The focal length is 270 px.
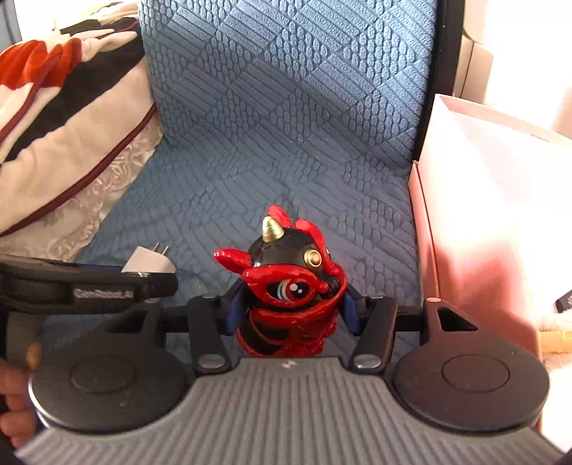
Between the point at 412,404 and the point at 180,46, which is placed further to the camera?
the point at 180,46

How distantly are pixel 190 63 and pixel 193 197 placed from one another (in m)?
0.167

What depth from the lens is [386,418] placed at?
39mm

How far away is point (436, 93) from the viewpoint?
202 millimetres

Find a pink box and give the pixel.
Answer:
(475, 214)

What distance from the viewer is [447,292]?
16.8 cm

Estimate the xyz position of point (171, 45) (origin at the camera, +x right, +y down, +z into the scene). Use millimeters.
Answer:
(-146, -221, 246)

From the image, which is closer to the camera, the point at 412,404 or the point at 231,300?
the point at 412,404

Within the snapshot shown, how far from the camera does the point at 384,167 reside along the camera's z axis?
0.953 feet

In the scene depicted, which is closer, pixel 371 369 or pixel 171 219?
pixel 371 369

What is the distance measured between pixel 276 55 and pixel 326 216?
194mm

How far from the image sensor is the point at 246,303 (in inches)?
4.53

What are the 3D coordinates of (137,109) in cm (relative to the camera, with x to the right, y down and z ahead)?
(-20.0, -15.1, 28.0)

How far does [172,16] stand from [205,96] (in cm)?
12.0

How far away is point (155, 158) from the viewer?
12.98 inches

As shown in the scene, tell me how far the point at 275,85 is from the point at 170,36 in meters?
0.150

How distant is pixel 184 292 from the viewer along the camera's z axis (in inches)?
8.17

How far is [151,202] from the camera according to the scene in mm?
279
